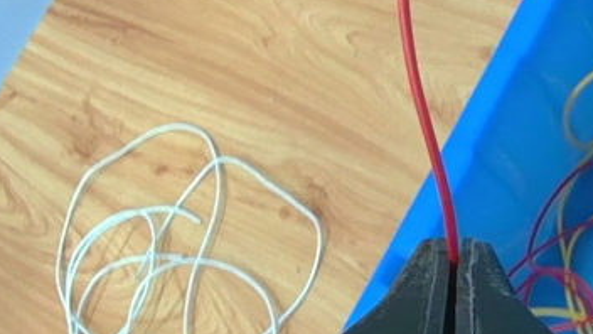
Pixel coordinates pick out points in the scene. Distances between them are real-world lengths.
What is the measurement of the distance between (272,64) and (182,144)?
73 millimetres

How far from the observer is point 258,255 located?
0.405 meters

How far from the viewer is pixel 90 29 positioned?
54.1 cm

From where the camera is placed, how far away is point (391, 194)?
0.372m

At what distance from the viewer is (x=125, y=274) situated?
1.480ft

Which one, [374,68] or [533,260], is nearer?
[533,260]

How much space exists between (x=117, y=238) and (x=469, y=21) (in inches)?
9.63

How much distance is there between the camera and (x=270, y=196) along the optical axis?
413 mm

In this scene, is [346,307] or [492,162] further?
[346,307]

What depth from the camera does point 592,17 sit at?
258mm

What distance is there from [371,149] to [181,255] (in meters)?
0.127

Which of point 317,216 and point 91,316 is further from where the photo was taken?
point 91,316

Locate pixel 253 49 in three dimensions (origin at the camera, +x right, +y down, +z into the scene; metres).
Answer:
(-0.023, -0.071, 0.455)

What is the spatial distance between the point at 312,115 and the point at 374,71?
0.043 meters

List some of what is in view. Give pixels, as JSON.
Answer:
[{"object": "red cable", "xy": [408, 27]}, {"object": "white cable", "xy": [164, 265]}]

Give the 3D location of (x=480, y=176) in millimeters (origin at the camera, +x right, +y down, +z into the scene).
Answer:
(63, 3, 241)

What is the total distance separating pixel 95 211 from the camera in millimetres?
481

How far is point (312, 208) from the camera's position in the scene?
0.396m
